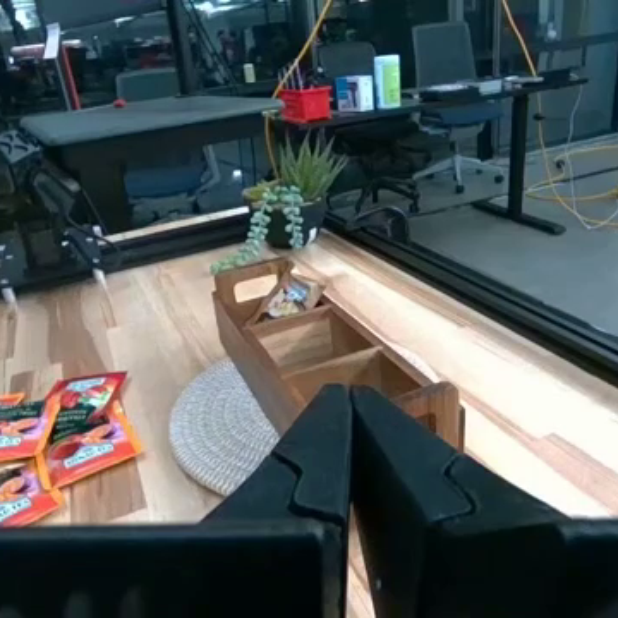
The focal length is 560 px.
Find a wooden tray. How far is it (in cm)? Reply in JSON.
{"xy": [297, 352], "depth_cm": 41.6}
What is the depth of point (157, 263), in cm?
74.0
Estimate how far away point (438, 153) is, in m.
4.17
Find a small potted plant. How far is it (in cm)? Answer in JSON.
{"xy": [285, 199], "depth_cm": 69.3}
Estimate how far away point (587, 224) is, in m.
3.16
